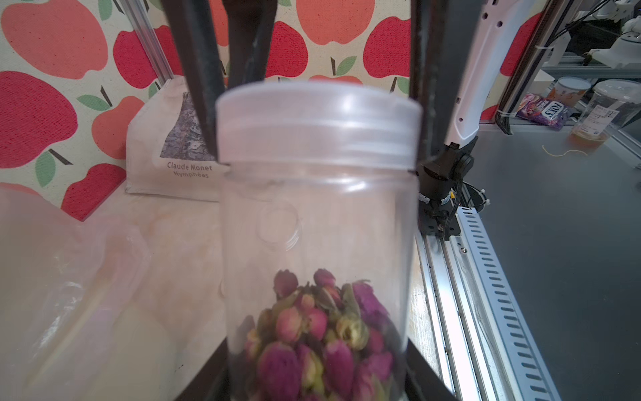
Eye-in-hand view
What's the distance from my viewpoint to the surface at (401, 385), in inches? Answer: Its depth is about 2.6 inches.
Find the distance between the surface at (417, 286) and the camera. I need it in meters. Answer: Looks like 0.367 meters.
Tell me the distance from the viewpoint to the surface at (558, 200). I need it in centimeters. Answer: 46.6 centimeters or so.
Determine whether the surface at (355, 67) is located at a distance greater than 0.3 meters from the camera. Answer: Yes
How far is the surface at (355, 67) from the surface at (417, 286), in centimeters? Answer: They're about 54.0 centimeters apart.
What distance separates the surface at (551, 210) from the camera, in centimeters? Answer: Depth: 45.0 centimeters.
